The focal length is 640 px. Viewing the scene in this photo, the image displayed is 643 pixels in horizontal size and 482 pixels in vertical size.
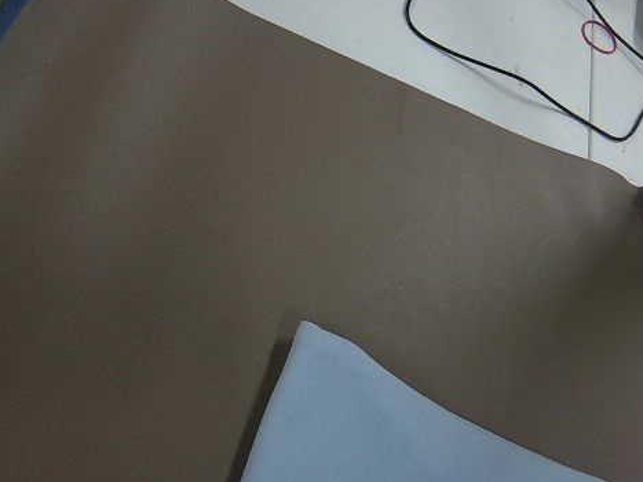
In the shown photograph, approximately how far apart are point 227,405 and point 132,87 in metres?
0.159

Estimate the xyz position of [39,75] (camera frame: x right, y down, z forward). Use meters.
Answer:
(-0.129, -0.076, 0.300)

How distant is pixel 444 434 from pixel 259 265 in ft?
0.373

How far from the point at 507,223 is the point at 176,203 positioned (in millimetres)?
180

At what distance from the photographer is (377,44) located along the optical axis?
534 millimetres

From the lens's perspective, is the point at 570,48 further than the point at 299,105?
Yes

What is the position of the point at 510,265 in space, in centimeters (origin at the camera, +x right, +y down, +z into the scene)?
(10.2, 1.3, 34.2)

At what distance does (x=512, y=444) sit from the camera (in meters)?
0.296

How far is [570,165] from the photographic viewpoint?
38.6 centimetres

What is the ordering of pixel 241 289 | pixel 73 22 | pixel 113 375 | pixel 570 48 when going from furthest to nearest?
pixel 570 48 → pixel 73 22 → pixel 241 289 → pixel 113 375

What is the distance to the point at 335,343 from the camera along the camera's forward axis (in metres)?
0.289

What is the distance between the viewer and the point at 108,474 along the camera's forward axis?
9.48 inches

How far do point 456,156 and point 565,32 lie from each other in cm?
34.8

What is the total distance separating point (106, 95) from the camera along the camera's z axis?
1.007 feet

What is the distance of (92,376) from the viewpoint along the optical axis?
0.253 m

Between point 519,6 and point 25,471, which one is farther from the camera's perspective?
point 519,6

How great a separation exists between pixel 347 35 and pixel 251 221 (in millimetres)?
281

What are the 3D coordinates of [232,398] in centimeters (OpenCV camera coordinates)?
(-3.7, 6.5, 26.7)

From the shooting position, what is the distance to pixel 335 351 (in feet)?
0.942

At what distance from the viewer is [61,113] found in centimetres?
29.6

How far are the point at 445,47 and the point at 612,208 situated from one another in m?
0.242

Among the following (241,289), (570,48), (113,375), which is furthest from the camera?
(570,48)
